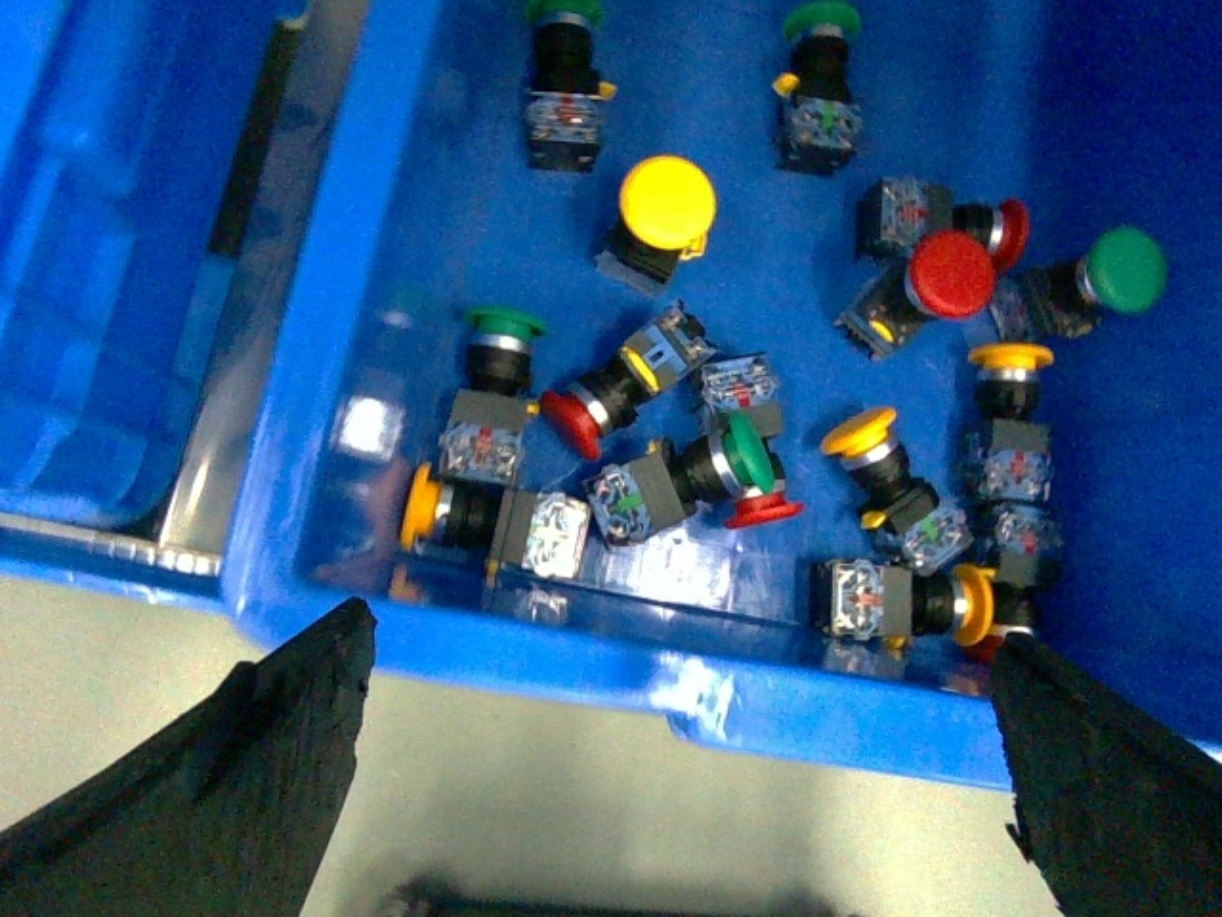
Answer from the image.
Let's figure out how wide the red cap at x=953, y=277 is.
~3.9cm.
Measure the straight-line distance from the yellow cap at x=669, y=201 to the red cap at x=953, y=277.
~12.3cm.
